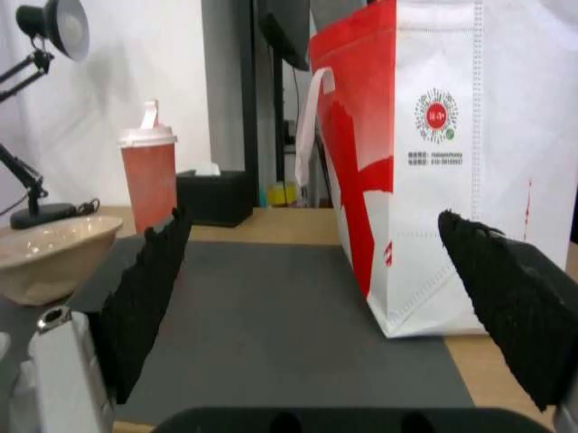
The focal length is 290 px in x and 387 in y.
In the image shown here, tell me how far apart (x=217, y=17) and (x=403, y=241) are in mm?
867

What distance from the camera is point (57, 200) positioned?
1.062 m

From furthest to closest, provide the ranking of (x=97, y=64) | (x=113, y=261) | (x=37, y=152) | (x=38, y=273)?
(x=37, y=152) > (x=97, y=64) > (x=38, y=273) > (x=113, y=261)

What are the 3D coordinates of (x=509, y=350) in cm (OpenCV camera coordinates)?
(6.4, 3.0, 8.6)

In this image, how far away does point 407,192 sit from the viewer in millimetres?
328

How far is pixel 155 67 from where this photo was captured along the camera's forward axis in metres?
0.909

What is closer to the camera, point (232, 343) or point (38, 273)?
point (232, 343)

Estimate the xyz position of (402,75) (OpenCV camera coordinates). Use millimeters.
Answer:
(122, -116, 319)

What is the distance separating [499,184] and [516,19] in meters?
0.130

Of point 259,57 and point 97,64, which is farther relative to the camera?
point 259,57

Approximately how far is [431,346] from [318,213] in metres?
0.517

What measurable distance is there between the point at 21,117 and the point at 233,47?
0.774 m

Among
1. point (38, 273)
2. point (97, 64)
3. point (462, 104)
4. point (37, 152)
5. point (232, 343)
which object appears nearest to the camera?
point (462, 104)

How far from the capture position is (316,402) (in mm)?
279

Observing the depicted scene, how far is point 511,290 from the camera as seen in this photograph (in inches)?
3.29

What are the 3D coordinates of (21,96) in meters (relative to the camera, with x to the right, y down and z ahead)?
(-0.945, -0.317, 1.014)

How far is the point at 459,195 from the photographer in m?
0.321

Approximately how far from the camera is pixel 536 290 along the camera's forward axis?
0.247 feet

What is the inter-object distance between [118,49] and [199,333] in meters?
0.862

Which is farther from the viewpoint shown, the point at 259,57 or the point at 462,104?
the point at 259,57

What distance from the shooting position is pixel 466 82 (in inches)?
12.36

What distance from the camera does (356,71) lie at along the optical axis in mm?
349

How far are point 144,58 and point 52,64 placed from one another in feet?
1.141
